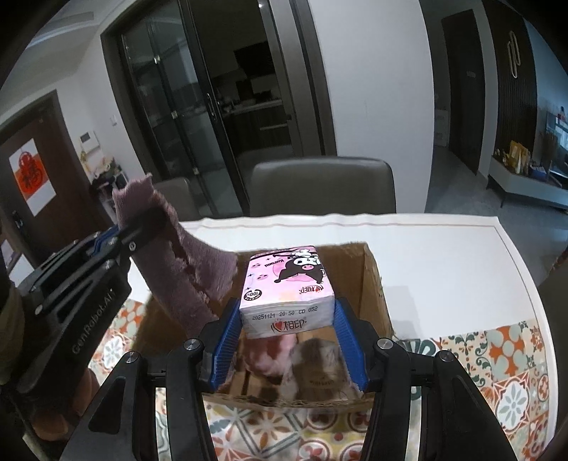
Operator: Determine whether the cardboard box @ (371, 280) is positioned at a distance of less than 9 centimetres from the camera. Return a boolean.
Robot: false
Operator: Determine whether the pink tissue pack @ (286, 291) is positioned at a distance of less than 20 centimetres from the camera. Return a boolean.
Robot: true
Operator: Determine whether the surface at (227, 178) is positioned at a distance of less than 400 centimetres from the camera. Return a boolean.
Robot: true
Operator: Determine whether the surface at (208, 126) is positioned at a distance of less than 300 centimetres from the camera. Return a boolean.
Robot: true
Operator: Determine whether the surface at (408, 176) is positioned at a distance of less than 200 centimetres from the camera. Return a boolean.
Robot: true
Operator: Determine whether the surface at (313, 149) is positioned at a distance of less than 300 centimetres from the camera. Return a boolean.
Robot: true
